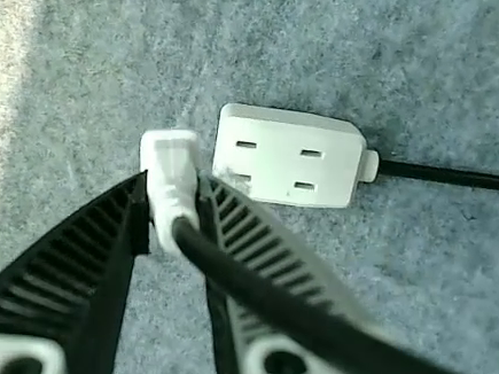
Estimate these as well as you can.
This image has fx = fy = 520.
**Question:** Estimate the white outlet socket at [289, 155]'s real width, not how big it looks in the image.
[A] 0.021 metres
[B] 0.051 metres
[C] 0.014 metres
[D] 0.033 metres
**Answer:** D

**Question:** checking depth order, the white outlet socket at [289, 155] or the white two-prong plug at [166, 166] nearer the camera?
[A] the white outlet socket
[B] the white two-prong plug
**Answer:** B

**Question:** Can you estimate how long the white outlet socket at [289, 155] is?
[A] 0.059 metres
[B] 0.093 metres
**Answer:** A

